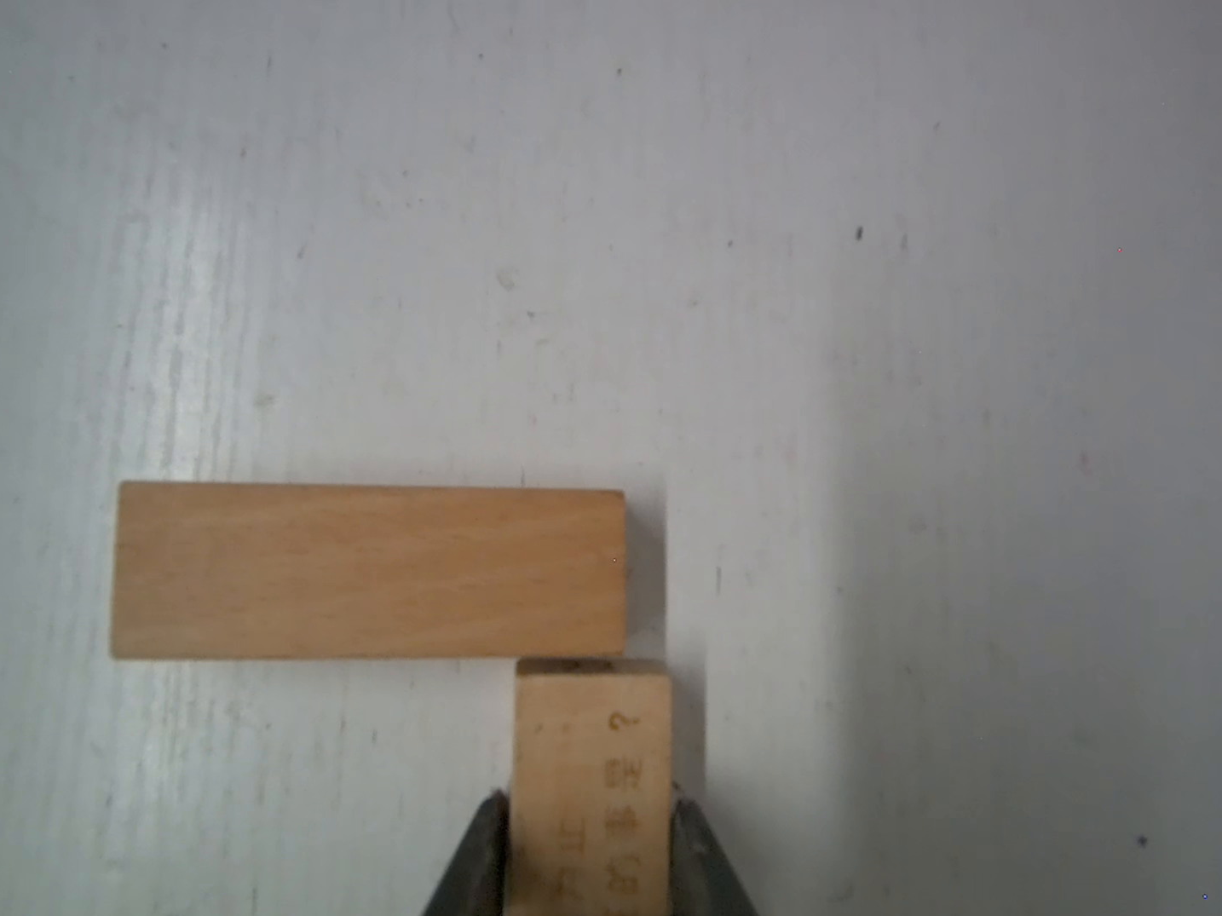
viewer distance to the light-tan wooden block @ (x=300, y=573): 8.5 cm
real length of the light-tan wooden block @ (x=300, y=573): 7.4 cm
